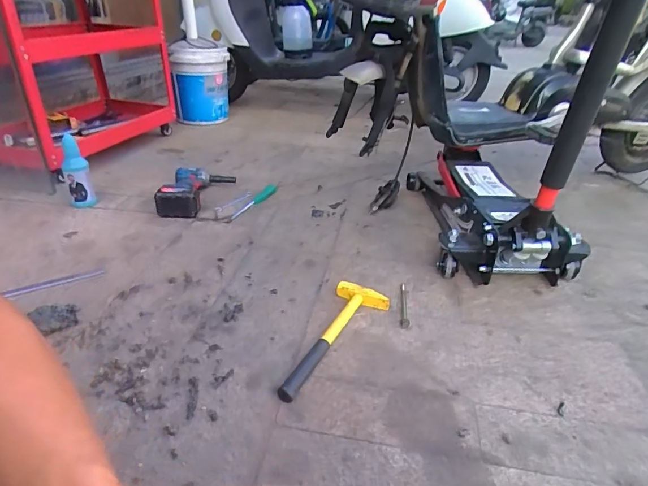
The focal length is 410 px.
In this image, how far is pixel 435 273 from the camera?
0.937 metres

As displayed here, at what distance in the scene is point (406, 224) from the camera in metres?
1.138

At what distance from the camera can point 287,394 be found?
25.18 inches

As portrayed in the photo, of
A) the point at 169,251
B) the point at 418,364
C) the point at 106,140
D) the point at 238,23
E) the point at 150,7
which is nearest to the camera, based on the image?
the point at 418,364

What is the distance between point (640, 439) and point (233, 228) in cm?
94.1

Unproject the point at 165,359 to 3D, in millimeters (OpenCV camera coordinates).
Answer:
(-274, 201, 712)

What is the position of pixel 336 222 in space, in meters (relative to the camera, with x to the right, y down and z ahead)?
(0.034, -0.056, 1.148)

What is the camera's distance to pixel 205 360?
0.714 meters

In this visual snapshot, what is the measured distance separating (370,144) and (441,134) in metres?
0.182

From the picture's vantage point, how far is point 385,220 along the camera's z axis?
45.32 inches

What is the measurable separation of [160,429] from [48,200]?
2.881ft

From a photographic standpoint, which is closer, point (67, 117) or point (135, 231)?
point (135, 231)

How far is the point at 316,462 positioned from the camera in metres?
0.560

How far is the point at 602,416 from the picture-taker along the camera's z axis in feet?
2.062

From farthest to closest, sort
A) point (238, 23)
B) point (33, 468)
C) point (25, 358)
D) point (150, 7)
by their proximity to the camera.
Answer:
1. point (238, 23)
2. point (150, 7)
3. point (25, 358)
4. point (33, 468)

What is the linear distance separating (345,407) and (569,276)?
0.586 metres

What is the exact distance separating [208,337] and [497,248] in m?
0.604

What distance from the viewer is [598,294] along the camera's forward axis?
0.869 meters

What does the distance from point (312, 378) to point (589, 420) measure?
425 millimetres

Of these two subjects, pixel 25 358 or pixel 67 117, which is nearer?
pixel 25 358

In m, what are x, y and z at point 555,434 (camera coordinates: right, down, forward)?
(0.338, 0.280, 0.602)

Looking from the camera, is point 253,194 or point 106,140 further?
point 106,140

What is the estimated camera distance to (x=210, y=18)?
2.127 meters
